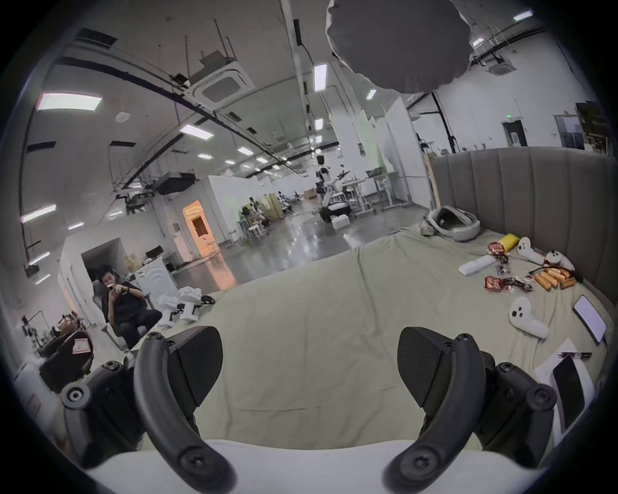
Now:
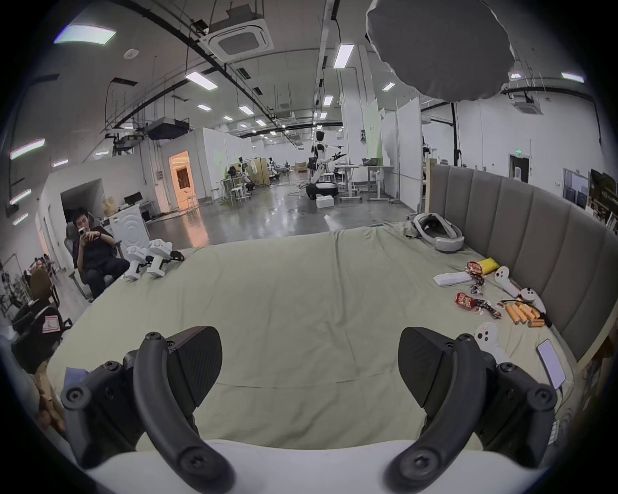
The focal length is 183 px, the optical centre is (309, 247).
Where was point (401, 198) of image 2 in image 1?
[413, 200]
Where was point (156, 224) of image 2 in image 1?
[181, 273]
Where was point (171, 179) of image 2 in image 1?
[188, 229]
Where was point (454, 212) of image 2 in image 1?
[464, 198]
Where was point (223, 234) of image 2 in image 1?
[248, 272]
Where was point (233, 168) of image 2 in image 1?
[245, 208]
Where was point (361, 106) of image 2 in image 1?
[351, 121]
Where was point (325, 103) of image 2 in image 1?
[318, 127]
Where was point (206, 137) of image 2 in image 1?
[214, 184]
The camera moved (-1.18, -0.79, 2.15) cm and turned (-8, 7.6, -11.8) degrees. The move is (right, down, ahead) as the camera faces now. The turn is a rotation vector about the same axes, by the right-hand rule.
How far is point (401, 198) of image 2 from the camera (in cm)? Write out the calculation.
Match in image 1: (413, 200)
Lens distortion: too large to triangulate
Depth ≈ 309.3 cm
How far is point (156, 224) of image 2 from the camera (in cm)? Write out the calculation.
Match in image 1: (181, 273)
Lens distortion: too large to triangulate
Depth ≈ 468.3 cm
